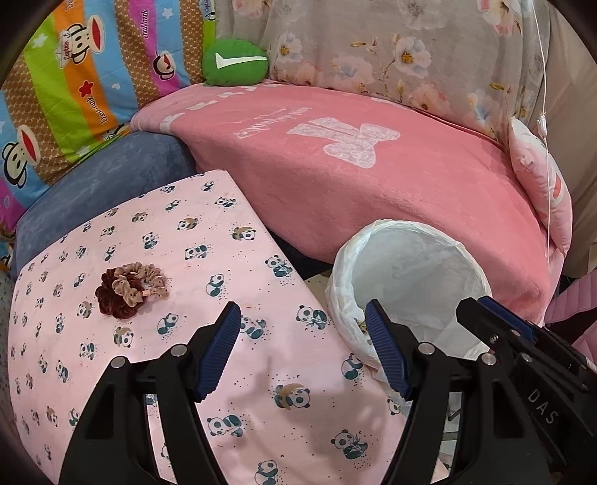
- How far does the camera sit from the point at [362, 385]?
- I'd say 198 mm.
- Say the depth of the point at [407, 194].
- About 356 mm.
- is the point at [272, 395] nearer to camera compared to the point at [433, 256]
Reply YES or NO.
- YES.
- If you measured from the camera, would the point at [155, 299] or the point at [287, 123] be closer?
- Pretty sure it's the point at [155, 299].
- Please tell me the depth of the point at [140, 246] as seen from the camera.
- The point at [140, 246] sits about 300 mm away.
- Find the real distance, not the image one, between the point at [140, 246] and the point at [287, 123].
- Best guess: 438 mm.
